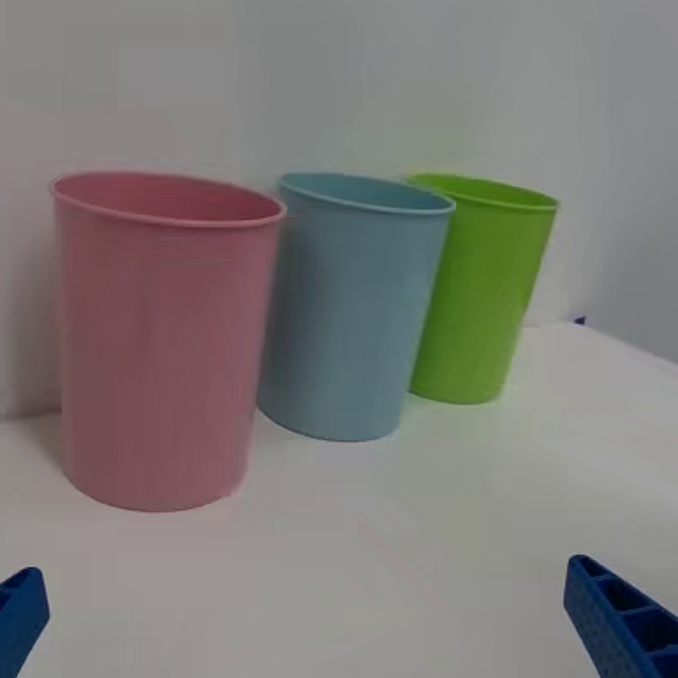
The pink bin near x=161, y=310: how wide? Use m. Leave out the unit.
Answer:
0.144
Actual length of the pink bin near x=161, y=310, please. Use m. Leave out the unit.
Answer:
0.267
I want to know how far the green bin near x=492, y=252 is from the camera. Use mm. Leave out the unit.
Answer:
687
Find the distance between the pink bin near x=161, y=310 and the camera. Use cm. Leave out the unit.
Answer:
45.4
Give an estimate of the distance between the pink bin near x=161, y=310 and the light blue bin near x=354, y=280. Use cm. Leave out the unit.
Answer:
19.6
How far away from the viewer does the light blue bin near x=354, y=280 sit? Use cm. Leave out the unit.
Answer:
59.0
